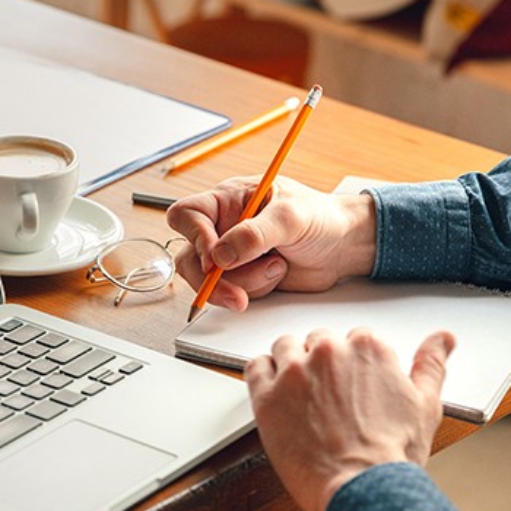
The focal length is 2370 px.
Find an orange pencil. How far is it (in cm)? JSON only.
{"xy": [259, 193], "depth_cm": 151.5}
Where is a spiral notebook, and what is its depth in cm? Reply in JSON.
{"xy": [397, 323], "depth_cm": 145.4}
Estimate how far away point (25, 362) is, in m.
1.398
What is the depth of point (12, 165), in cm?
154.9
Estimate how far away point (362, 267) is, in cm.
151.2
